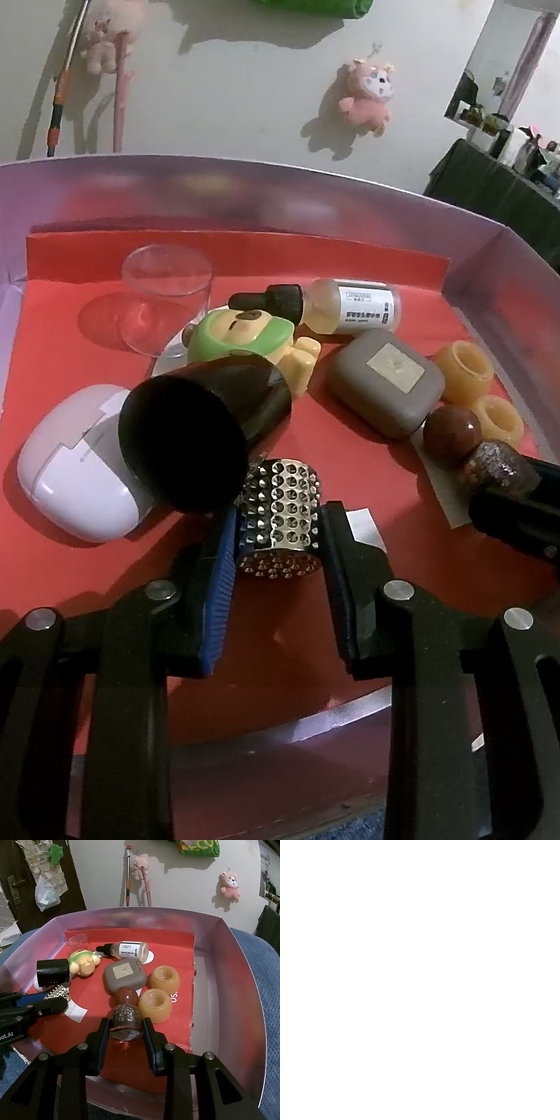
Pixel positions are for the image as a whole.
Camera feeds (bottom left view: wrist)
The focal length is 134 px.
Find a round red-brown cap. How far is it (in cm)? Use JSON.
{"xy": [125, 995], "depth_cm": 13.5}
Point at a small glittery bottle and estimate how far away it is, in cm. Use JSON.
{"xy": [125, 1019], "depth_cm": 10.7}
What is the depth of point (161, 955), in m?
0.191
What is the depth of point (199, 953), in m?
0.189
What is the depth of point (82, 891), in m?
1.141
